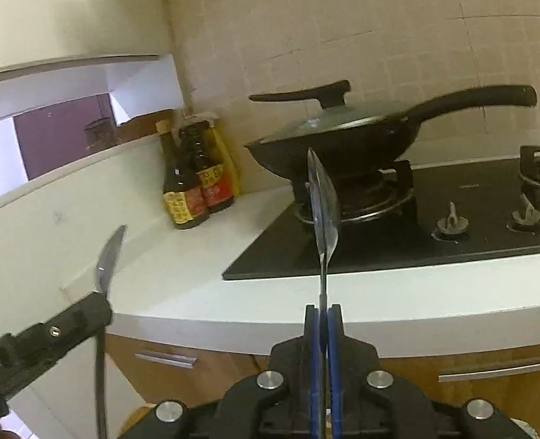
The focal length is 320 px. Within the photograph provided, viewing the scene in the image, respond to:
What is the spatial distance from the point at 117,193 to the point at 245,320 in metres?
0.518

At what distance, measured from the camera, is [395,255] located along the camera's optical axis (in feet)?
1.168

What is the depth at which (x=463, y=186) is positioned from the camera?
0.495 metres

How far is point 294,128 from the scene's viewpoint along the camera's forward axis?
46.4 centimetres

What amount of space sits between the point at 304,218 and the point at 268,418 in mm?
497

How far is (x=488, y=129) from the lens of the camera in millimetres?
638

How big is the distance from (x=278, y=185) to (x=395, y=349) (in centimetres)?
70.8

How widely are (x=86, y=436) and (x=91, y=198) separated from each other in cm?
50.5

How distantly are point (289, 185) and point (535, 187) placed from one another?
2.106 feet

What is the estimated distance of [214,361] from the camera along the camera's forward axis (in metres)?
0.416

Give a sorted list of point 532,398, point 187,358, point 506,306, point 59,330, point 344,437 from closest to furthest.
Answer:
point 344,437 < point 59,330 < point 506,306 < point 532,398 < point 187,358

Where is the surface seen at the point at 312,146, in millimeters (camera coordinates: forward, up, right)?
(434, 102, 57)

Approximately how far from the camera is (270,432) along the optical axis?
0.204ft

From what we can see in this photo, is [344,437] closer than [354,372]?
Yes

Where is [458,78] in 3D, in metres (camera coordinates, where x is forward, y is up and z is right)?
(0.628, 0.359, 0.443)

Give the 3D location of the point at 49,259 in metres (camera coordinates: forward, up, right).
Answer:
(0.519, -0.067, -0.441)

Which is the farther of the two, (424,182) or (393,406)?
(424,182)

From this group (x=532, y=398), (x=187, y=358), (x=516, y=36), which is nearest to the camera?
(x=532, y=398)

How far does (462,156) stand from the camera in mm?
693

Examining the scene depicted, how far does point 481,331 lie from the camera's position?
0.749 ft

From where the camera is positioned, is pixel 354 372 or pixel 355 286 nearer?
pixel 354 372

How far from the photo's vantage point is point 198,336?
0.386 meters

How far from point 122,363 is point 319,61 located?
849mm
